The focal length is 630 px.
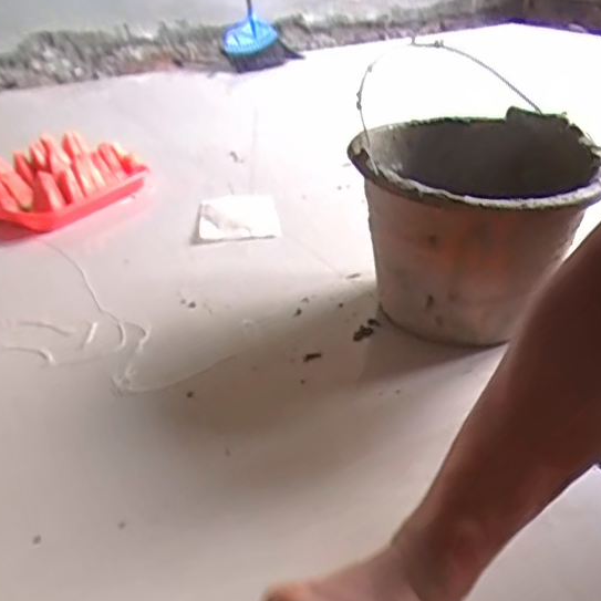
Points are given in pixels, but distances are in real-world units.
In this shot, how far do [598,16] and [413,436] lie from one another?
247.3 cm

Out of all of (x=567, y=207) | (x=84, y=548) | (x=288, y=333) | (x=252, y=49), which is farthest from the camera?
(x=252, y=49)

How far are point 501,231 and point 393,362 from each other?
0.182m

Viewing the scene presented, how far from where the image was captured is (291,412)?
60.1 centimetres

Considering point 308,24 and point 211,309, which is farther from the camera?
point 308,24

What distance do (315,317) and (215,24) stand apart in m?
1.666

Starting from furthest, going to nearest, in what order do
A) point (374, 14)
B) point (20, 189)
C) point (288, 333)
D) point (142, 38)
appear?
point (374, 14)
point (142, 38)
point (20, 189)
point (288, 333)

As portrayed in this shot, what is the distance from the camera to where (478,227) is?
0.558 meters

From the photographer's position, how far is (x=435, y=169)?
2.415ft

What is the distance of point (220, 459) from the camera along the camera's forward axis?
55.0 centimetres

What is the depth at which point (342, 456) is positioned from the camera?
1.803 ft

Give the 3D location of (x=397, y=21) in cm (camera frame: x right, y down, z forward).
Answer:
(38.1, -109.0, 248.2)

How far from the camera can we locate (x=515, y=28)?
2506 millimetres

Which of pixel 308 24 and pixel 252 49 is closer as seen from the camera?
pixel 252 49

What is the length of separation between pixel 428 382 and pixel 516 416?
12.28 inches

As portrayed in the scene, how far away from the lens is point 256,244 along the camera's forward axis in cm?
92.8

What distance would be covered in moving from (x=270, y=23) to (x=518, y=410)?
1907 mm

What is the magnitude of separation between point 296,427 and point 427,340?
188 millimetres

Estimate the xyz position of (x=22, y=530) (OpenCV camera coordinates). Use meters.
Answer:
(-0.216, 0.179, 0.488)

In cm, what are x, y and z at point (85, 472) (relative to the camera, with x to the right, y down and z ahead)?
(-18.7, 15.0, 54.8)

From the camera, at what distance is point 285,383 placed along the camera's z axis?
2.086 ft

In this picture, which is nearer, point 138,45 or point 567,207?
point 567,207

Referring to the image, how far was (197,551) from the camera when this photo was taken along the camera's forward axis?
474 millimetres
